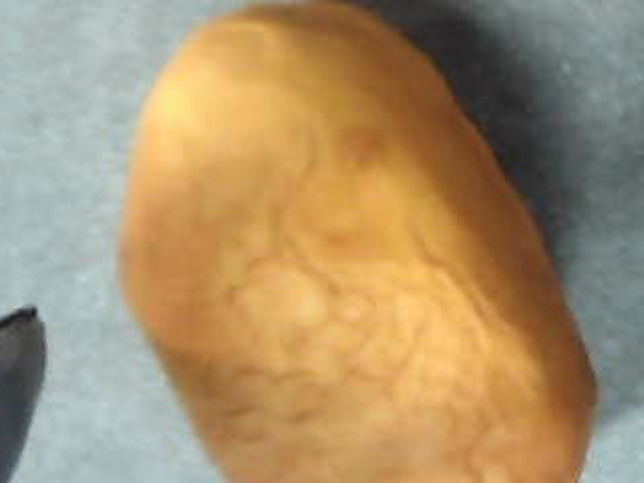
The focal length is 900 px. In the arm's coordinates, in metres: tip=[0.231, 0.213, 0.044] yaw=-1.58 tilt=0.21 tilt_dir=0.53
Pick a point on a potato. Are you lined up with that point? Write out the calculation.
Potato: pixel (341, 280)
Where the gripper would land: (375, 333)
Error right in the picture: about -0.003 m
Error up in the picture: about 0.013 m
Picture right, in the arm's axes = (cos(yaw), sin(yaw)) = (cos(-1.58), sin(-1.58)) = (-0.009, -1.000)
Picture up, in the arm's axes = (-sin(yaw), cos(yaw)) = (1.000, -0.009)
Move = error right * picture right + error up * picture up = -0.003 * (-0.009, -1.000) + 0.013 * (1.000, -0.009) = (0.013, 0.003) m
Goal = tip + move = (0.231, 0.213) + (0.013, 0.003) = (0.244, 0.216) m
Distance to move = sqrt(0.013^2 + 0.003^2) = 0.013 m
Lined up (within 0.02 m)? 0.013 < 0.02, so yes
